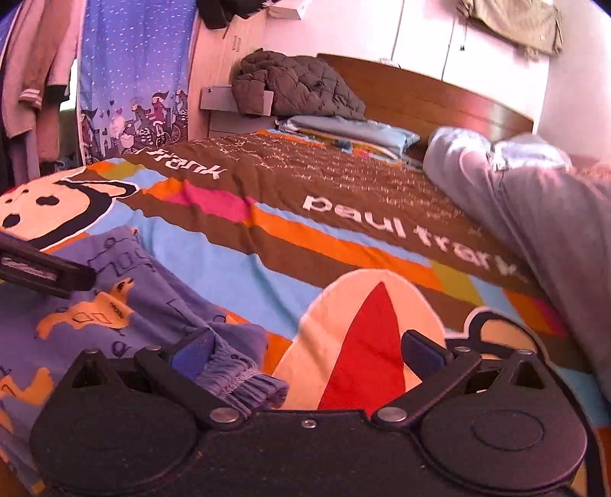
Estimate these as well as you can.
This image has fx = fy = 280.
The wooden headboard at column 439, row 99 sits 140.4cm from the camera.
The bedspread at column 267, row 245 and the blue curtain at column 130, row 77 differ in depth, and the closer of them is the bedspread.
The brown quilted jacket at column 294, row 84 lies at roughly 122.4cm from the camera.
The spot at pixel column 190, row 223 sits 32.6cm from the camera.
